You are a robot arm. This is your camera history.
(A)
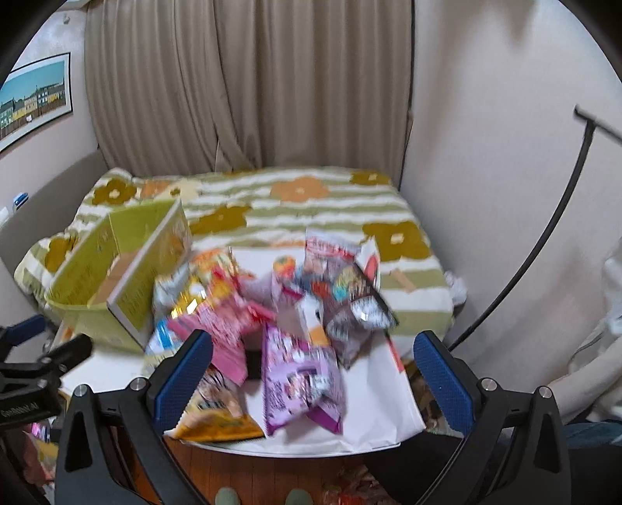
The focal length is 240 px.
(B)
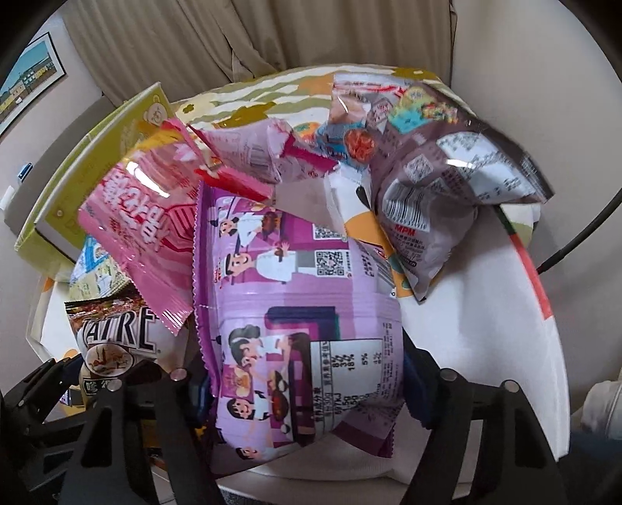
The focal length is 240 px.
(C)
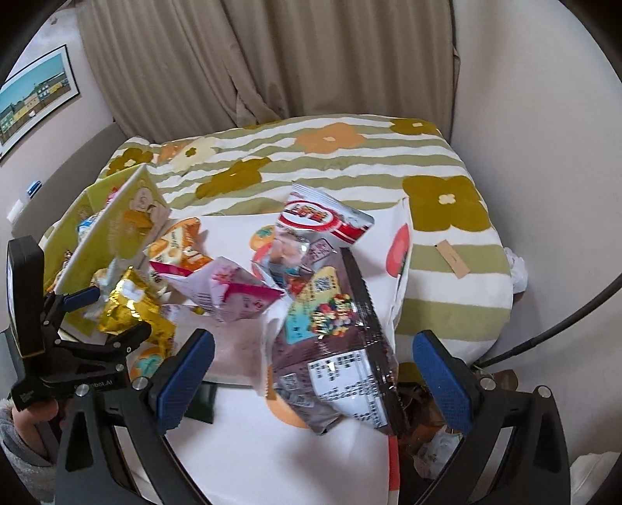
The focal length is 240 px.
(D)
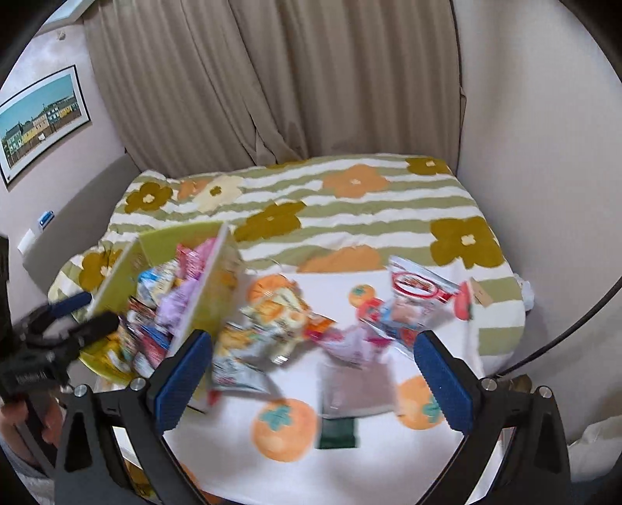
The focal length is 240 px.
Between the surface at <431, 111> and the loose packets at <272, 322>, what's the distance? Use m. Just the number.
1.316
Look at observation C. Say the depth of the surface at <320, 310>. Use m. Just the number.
0.135
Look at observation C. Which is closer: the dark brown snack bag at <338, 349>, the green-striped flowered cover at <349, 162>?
dark brown snack bag
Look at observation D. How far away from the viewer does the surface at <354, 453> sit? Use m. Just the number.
0.227
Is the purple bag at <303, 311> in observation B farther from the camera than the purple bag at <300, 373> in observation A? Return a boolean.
False
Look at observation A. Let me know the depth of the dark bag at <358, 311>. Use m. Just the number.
0.284
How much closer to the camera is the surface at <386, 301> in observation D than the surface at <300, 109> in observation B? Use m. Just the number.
0.324
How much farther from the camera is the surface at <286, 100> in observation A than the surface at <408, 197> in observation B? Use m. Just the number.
0.999
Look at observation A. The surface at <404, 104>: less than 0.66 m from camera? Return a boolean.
False
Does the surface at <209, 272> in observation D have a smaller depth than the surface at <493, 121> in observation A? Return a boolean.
True
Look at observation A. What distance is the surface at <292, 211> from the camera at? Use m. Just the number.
0.992
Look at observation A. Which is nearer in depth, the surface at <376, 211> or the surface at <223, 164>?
surface at <376, 211>
